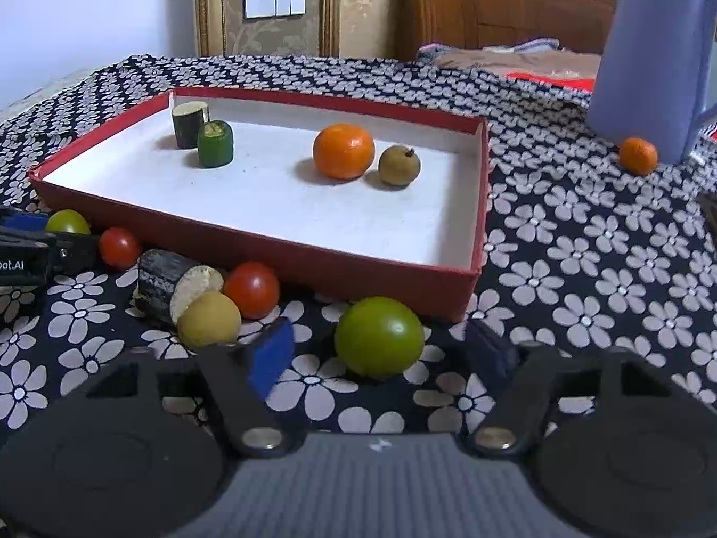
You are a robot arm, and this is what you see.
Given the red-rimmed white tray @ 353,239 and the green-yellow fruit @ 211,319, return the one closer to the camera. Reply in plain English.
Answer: The red-rimmed white tray @ 353,239 and the green-yellow fruit @ 211,319 differ in depth, and the closer of them is the green-yellow fruit.
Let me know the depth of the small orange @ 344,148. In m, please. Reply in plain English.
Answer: Relative to the camera, the small orange @ 344,148 sits at a depth of 0.262 m.
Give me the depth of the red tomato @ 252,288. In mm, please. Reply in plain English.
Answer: The distance between the lens and the red tomato @ 252,288 is 170 mm.
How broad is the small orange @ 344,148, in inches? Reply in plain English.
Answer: For the small orange @ 344,148, the width is 1.7 in.
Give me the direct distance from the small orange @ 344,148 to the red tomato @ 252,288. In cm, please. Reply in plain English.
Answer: The small orange @ 344,148 and the red tomato @ 252,288 are 12.6 cm apart.
